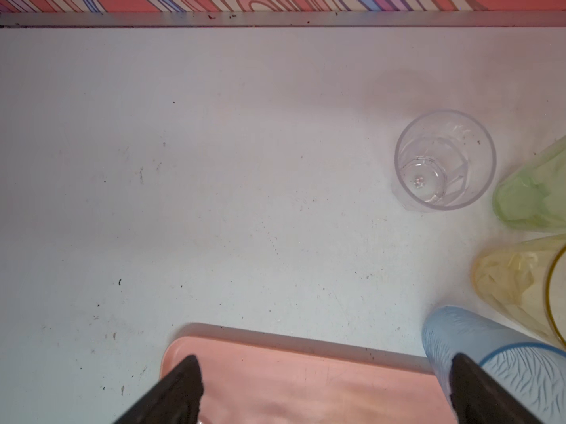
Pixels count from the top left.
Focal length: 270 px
**Question:** Distance of the pink tray at pixel (324, 405) from the gripper fingertips, in meters? Tell me briefly.
**Answer:** My estimate: 0.257 meters.

